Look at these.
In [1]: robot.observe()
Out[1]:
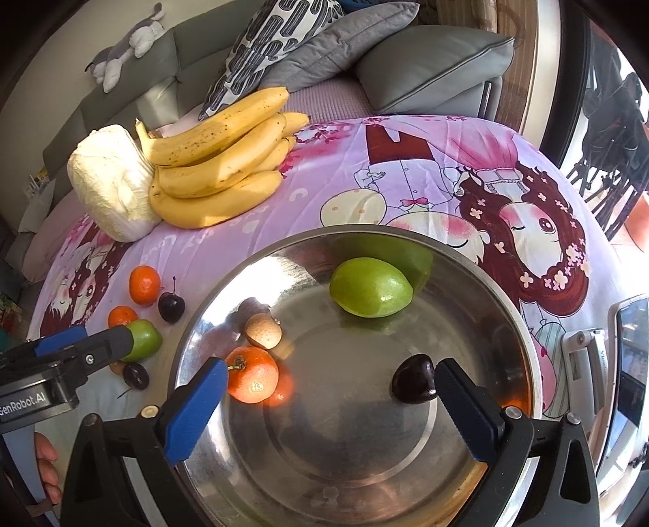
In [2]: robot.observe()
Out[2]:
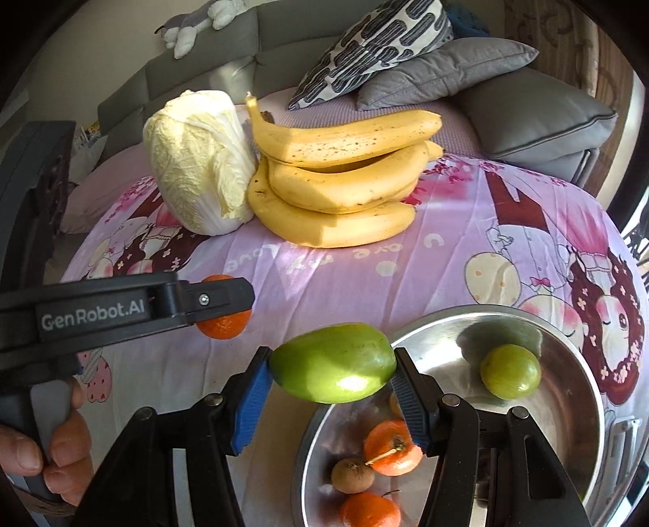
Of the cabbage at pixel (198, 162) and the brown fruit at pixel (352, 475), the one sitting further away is the cabbage.
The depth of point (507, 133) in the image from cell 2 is 0.270 metres.
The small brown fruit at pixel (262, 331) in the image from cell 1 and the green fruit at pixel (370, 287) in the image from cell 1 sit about 0.074 metres from each other.
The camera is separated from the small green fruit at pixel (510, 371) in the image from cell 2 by 0.124 metres.
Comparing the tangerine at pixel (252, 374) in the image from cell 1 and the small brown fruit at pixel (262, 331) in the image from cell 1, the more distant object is the small brown fruit.
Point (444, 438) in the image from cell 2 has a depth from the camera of 0.062 metres.
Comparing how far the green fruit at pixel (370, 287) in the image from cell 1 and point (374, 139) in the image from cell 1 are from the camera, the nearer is the green fruit at pixel (370, 287) in the image from cell 1.
